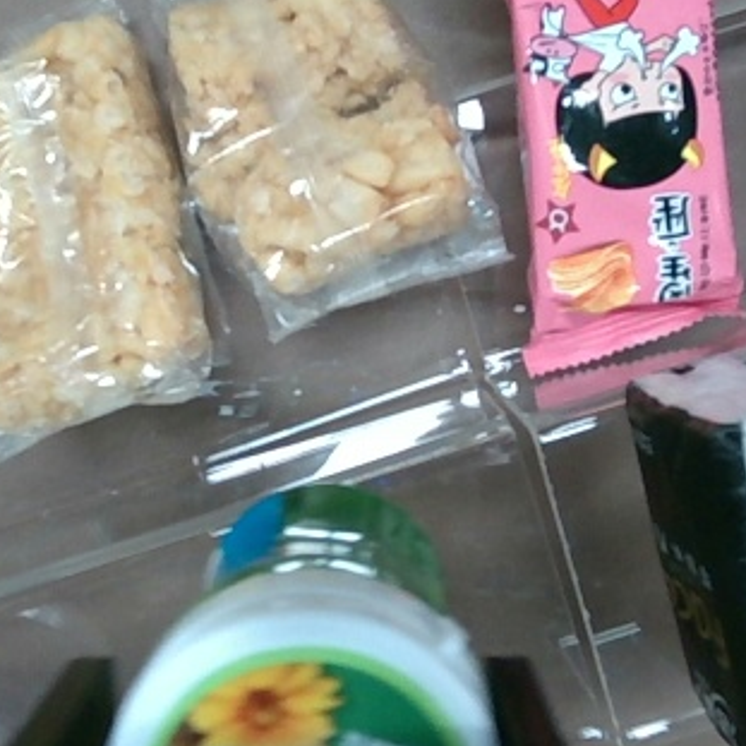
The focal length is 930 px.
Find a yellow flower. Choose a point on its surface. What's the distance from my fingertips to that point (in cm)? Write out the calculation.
Where the fingertips would meet: at (305, 688), depth ~ 15.5 cm
Yellow flower: at (265, 723), depth ~ 12.0 cm
Forward = object depth - fingertip depth = 12.0 - 15.5 = -3.5 cm
Right of the fingertips ~ -0.3 cm
Down from the fingertips ~ -0.8 cm
Straight-line distance = sqrt(forward**2 + right**2 + down**2) = sqrt((-3.5)**2 + (-0.3)**2 + (-0.8)**2) = 3.6 cm
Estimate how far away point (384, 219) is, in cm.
22.9
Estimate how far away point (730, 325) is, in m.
0.246
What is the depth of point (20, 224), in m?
0.247
